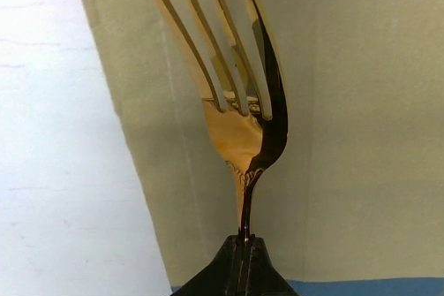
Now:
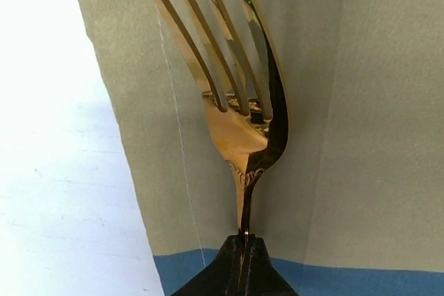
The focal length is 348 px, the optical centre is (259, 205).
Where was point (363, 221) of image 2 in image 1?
[348, 238]
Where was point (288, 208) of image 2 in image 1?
[283, 233]
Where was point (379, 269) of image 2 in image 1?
[367, 279]
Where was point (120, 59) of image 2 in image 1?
[135, 123]
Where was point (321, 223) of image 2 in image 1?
[313, 243]
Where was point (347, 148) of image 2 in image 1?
[328, 180]
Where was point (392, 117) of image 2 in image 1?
[362, 152]
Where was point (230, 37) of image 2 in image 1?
moved
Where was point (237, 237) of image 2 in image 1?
on the gripper
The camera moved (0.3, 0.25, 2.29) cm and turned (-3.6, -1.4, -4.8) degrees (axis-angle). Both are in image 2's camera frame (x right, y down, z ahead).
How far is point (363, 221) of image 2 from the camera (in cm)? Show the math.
Same point in image 1: (348, 238)
Lens distortion: small
Without the rotation = (348, 238) rotated by (3.6, 1.4, 4.8) degrees = (355, 224)
Disparity in x = 355 - 363 = -8 px, too small to triangulate
Estimated depth ~ 14.1 cm
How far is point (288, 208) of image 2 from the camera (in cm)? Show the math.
Same point in image 1: (283, 233)
Lens distortion: small
Without the rotation = (283, 233) rotated by (3.6, 1.4, 4.8) degrees = (290, 213)
Disparity in y = 213 - 208 = 5 px, too small to triangulate
Estimated depth ~ 14.3 cm
